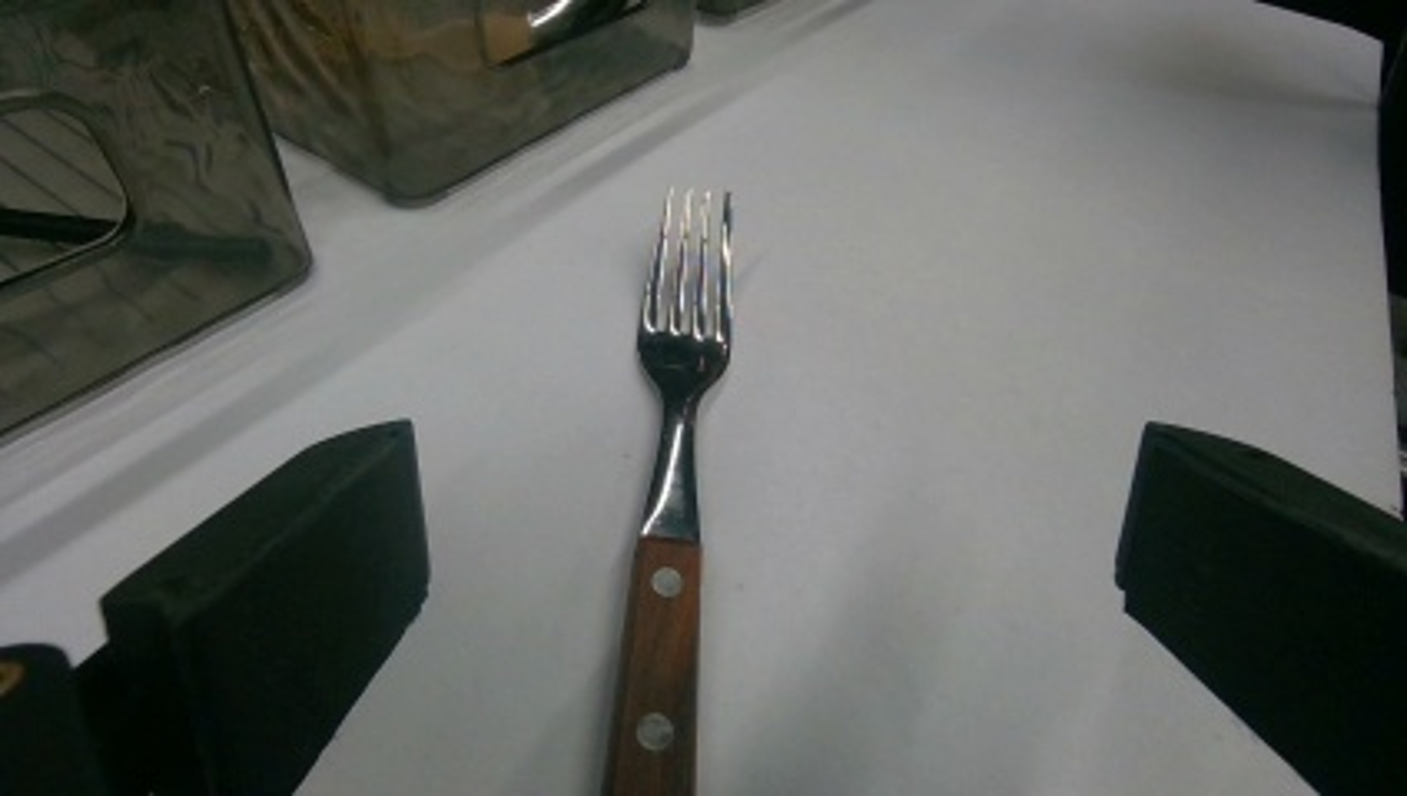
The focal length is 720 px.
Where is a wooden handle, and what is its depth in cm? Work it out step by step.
Pixel: (658, 688)
Edges: (621, 665), (693, 673)
Size in pixels = √((693 − 621)² + (673 − 665)²) = 72 px
Real size ≈ 1.3 cm
Depth = focal length × real size ÷ size in pixels = 720 × 1.3 ÷ 72 = 13.0 cm
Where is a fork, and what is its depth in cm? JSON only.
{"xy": [685, 306], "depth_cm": 19.5}
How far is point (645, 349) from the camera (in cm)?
18.2
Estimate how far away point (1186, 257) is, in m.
0.243
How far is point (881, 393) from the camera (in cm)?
18.5
